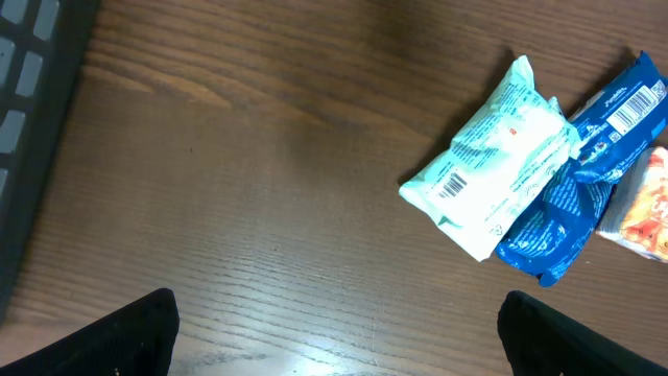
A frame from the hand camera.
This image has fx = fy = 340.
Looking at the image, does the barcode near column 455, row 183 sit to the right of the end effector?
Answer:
yep
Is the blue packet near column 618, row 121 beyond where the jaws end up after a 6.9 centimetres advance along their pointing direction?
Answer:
yep
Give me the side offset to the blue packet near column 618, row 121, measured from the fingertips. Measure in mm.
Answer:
202 millimetres right
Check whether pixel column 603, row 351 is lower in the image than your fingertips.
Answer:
yep
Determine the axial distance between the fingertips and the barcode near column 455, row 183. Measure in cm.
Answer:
roughly 14.7 centimetres
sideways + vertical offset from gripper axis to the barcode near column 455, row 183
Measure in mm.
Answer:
85 millimetres right and 30 millimetres down
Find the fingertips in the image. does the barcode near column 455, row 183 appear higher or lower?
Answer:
higher
